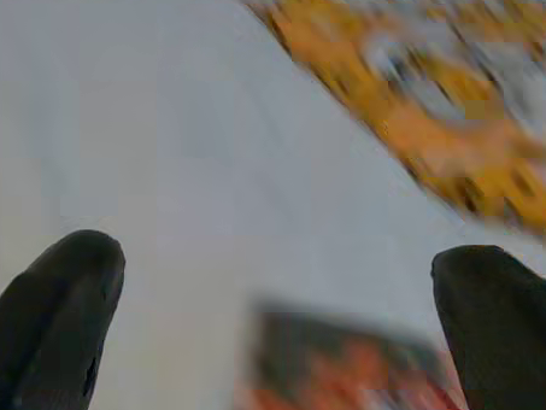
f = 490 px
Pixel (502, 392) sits 8 centimeters from the camera.
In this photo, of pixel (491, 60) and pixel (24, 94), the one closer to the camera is pixel (24, 94).
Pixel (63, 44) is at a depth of 46 centimeters.
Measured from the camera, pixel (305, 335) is 25 centimeters away.
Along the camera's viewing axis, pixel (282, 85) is 49 centimeters out.
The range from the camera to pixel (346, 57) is 56 centimeters.
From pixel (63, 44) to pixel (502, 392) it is 49 centimeters.
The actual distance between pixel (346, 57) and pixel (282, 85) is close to 10 centimeters.
